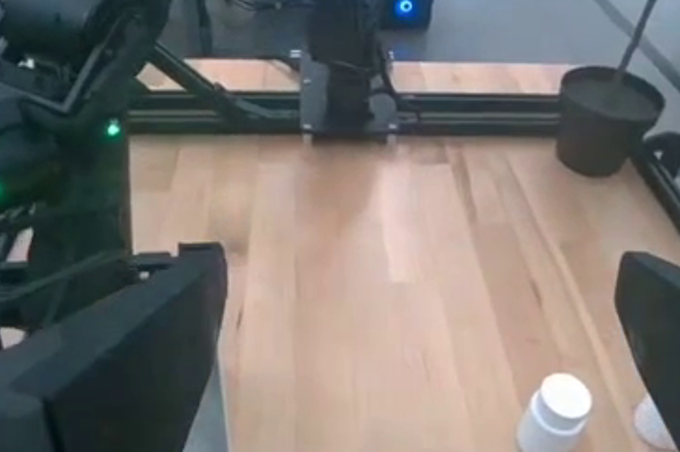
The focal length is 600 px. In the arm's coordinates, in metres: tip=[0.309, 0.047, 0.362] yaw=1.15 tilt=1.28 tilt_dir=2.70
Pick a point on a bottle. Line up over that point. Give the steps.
Bottle: pixel (552, 421)
Going straight down, the gripper lands: below the picture
Error right in the picture ≈ 0.142 m
Error up in the picture ≈ 0.165 m
Picture right, in the arm's axes = (cos(yaw), sin(yaw)) = (cos(1.15), sin(1.15)) = (0.408, 0.913)
Picture up, in the arm's axes = (-sin(yaw), cos(yaw)) = (-0.913, 0.408)
Move = error right * picture right + error up * picture up = 0.142 * (0.408, 0.913) + 0.165 * (-0.913, 0.408) = (-0.093, 0.197) m
Goal = tip + move = (0.309, 0.047) + (-0.093, 0.197) = (0.216, 0.244) m
Length of the move = sqrt((-0.093)^2 + 0.197^2) = 0.218 m
Lined up before moving (within 0.02 m)? 0.218 >= 0.02, so no
